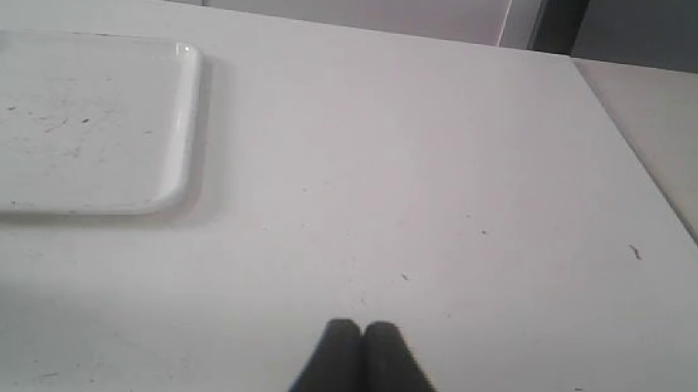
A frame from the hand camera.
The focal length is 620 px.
Q1. How far must I push the gripper forward so the fingertips line up with the tray at (x=188, y=117)? A rough figure will do. Use a full sentence.
A1. In the gripper's forward direction, the gap from the tips to the tray at (x=188, y=117) measures 391 mm.

Q2. What lateral correction lines the TCP up with the tray at (x=188, y=117)? A rough figure will do. Use a full sentence.
A2. The left/right gap between the gripper fingers and the tray at (x=188, y=117) measures 134 mm left.

